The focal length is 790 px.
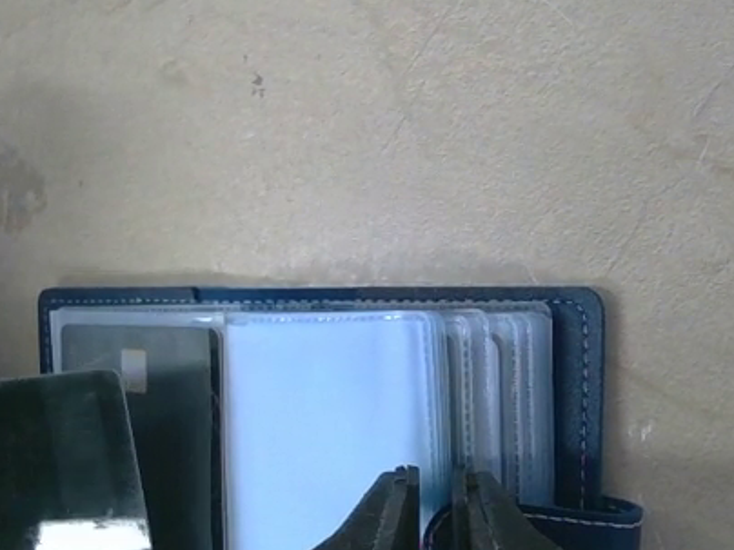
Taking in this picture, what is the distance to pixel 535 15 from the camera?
0.166m

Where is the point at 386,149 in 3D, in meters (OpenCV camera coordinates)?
(0.005, -0.029, 0.183)

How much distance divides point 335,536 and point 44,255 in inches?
6.48

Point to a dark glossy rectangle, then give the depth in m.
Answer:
[20,458], 0.184 m

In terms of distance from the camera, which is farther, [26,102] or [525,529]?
[26,102]

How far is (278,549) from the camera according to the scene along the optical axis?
0.178m

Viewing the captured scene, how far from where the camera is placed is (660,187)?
0.500ft

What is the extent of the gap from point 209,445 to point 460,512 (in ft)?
0.245

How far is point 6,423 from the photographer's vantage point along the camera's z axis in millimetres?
184

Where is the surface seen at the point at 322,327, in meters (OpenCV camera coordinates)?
(-0.009, 0.011, 0.170)

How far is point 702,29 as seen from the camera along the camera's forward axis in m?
0.149

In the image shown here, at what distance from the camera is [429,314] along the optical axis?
158 mm

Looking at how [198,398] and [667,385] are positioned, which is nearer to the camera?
[667,385]

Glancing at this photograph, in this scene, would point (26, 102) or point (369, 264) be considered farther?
point (26, 102)

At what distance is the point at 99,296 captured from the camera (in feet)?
0.737

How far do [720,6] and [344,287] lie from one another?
0.100 metres

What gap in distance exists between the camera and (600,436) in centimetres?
15.6

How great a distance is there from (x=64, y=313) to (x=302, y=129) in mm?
85
